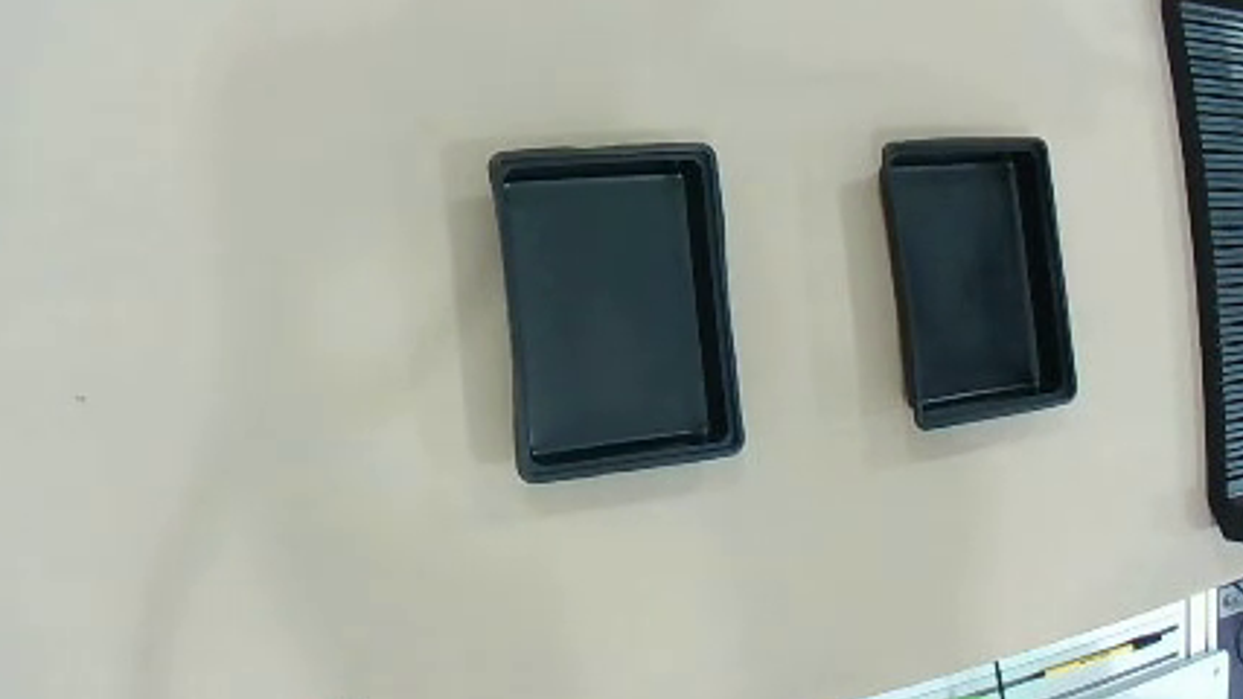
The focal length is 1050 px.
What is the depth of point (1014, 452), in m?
0.727
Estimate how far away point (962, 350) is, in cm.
71.0
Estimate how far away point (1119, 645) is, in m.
0.935
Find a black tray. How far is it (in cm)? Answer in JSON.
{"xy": [612, 260], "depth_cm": 63.3}
